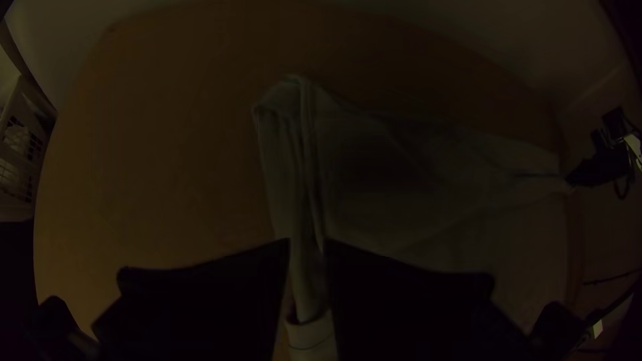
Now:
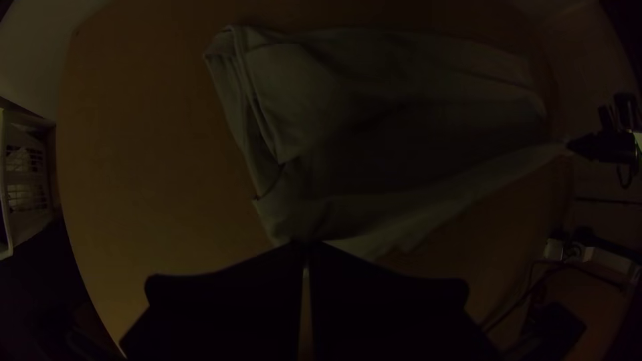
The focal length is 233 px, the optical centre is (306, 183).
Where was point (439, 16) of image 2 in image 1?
[492, 111]
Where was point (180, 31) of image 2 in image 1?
[225, 66]
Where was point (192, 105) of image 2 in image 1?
[221, 168]
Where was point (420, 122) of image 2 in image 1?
[479, 233]
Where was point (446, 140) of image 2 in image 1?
[497, 251]
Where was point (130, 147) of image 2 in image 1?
[127, 194]
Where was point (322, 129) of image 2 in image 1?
[395, 241]
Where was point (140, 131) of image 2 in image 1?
[145, 178]
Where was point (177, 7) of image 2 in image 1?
[227, 38]
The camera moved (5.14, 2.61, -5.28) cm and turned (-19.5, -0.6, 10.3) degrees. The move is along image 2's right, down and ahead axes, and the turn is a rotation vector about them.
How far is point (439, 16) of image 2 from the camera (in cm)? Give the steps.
Same point in image 1: (492, 111)
Lens distortion: too large to triangulate
Depth by eye ≈ 25.6 cm
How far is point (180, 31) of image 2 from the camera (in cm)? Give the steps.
Same point in image 1: (225, 66)
Lens distortion: too large to triangulate
Depth by eye ≈ 21.5 cm
